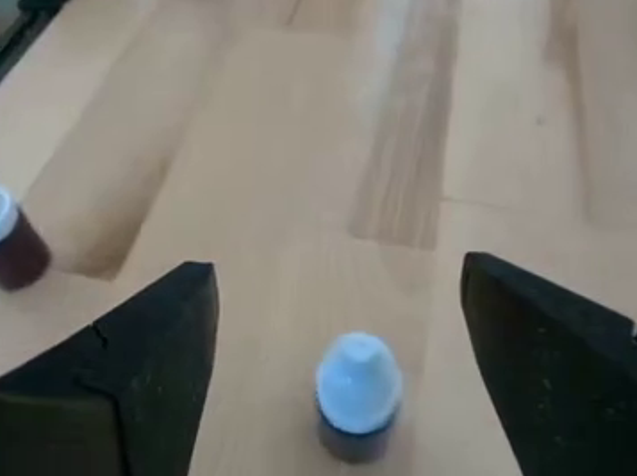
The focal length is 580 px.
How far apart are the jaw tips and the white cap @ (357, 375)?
That's about 1.1 in.
